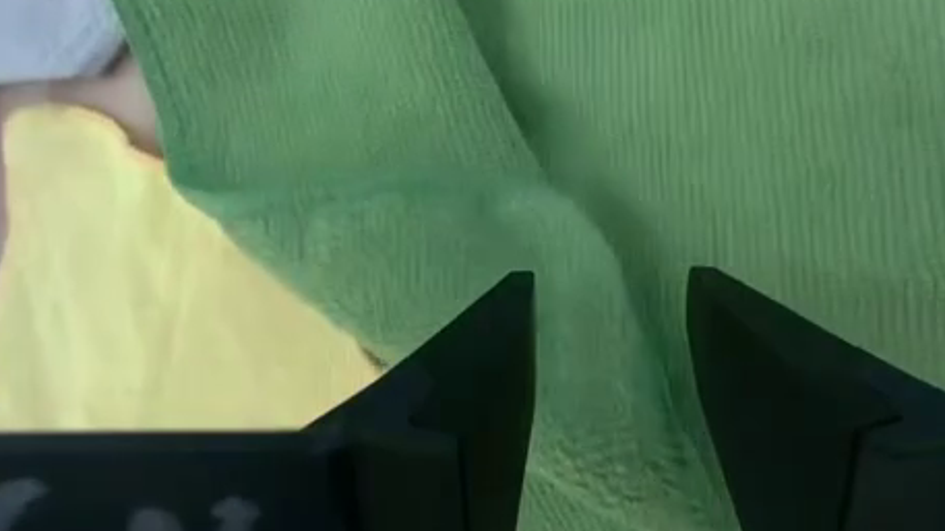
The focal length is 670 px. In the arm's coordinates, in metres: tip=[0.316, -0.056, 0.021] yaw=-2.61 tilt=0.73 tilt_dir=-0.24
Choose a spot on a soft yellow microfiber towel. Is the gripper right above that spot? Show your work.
Soft yellow microfiber towel: at (151, 337)
Spot straight below the gripper: (683, 294)
Error right in the image ~ -0.211 m
Error up in the image ~ -0.020 m
Image right, in the arm's axes = (cos(yaw), sin(yaw)) = (cos(-2.61), sin(-2.61)) = (-0.862, -0.507)
Image up, in the arm's axes = (-sin(yaw), cos(yaw)) = (0.507, -0.862)
Move = error right * image right + error up * image up = -0.211 * (-0.862, -0.507) + (-0.020) * (0.507, -0.862) = (0.172, 0.124) m
Target = tip + move = (0.316, -0.056) + (0.172, 0.124) = (0.488, 0.068) m
Distance to move = sqrt(0.172**2 + 0.124**2) = 0.212 m
Lined up (within 0.02 m)? 0.212 >= 0.02, so no
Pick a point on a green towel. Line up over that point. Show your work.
Green towel: at (602, 44)
Spot straight below the gripper: (683, 294)
Error right in the image ~ -0.016 m
Error up in the image ~ 0.056 m
Image right, in the arm's axes = (cos(yaw), sin(yaw)) = (cos(-2.61), sin(-2.61)) = (-0.862, -0.507)
Image up, in the arm's axes = (-sin(yaw), cos(yaw)) = (0.507, -0.862)
Move = error right * image right + error up * image up = -0.016 * (-0.862, -0.507) + 0.056 * (0.507, -0.862) = (0.042, -0.040) m
Target = tip + move = (0.316, -0.056) + (0.042, -0.040) = (0.358, -0.096) m
Distance to move = sqrt(0.042**2 + (-0.040)**2) = 0.058 m
Lined up to begin with (within 0.02 m)? 0.058 >= 0.02, so no
